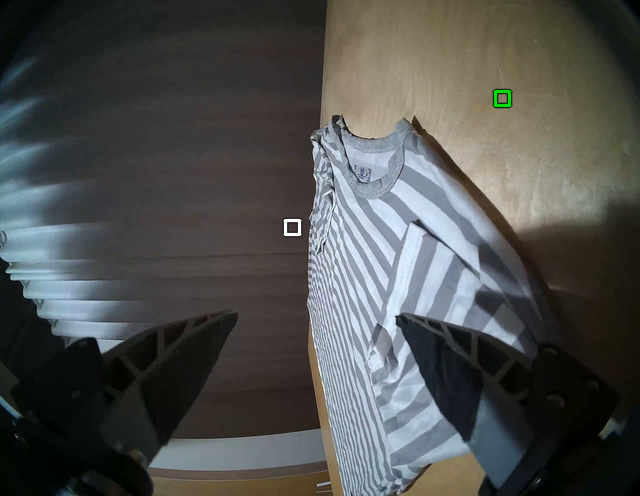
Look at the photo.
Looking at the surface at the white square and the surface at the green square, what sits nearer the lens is the surface at the green square.
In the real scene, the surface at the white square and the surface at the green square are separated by 118.8 cm, point to point.
